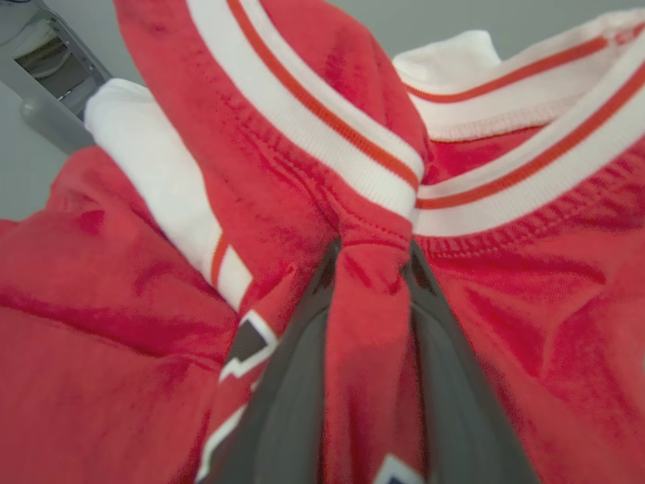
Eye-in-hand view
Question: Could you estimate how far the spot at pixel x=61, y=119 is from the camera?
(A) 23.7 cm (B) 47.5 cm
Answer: B

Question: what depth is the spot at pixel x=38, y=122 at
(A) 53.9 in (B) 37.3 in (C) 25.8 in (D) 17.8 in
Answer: D

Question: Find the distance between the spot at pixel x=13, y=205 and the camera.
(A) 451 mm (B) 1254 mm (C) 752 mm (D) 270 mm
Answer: A

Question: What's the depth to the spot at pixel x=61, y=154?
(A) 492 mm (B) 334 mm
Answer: A

